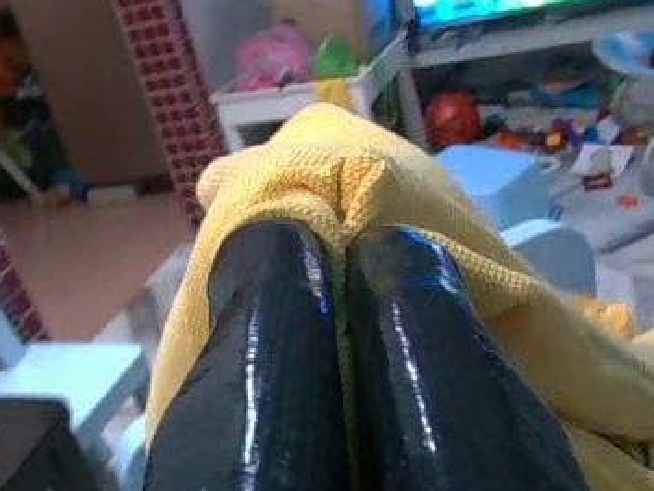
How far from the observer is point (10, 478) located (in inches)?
30.56

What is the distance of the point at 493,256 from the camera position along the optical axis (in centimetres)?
11.6

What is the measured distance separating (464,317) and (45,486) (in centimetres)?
86.4

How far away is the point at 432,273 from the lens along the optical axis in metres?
0.08

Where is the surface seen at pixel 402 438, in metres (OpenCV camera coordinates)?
(0.006, 0.016, 0.063)

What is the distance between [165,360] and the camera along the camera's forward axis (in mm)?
111

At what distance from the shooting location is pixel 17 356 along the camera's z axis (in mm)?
1254

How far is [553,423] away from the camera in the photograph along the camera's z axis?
0.07m

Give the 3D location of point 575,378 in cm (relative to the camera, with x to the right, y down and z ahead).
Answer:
(3.9, 2.1, 12.1)

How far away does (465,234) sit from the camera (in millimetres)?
112

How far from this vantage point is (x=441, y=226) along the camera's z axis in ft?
0.36

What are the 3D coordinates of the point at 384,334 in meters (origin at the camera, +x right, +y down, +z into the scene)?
(0.005, 0.008, 0.072)

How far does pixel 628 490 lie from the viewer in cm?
11.7

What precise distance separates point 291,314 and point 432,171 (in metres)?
0.06
